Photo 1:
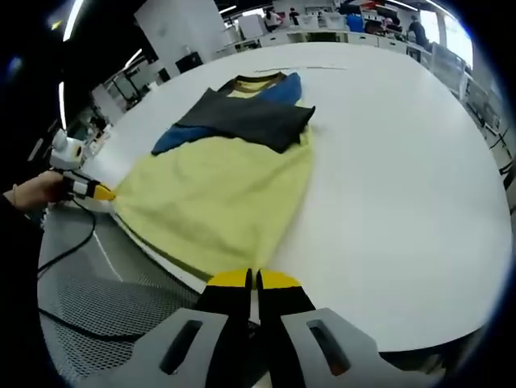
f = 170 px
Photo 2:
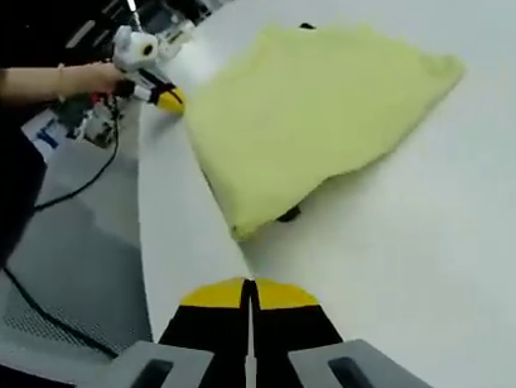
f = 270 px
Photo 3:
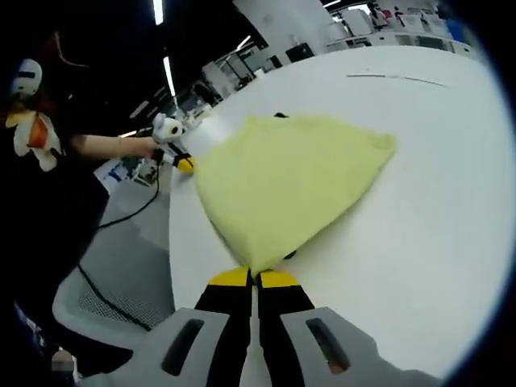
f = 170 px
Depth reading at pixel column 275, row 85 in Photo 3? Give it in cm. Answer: 69.2
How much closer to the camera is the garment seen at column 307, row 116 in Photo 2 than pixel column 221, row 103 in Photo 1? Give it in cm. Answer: 14.4
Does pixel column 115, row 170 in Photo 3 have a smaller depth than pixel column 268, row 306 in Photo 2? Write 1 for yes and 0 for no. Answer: 0
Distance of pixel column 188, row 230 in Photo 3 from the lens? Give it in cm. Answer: 26.0
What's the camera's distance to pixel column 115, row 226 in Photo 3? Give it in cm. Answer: 25.8
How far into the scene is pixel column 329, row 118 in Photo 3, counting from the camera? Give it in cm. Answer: 22.7
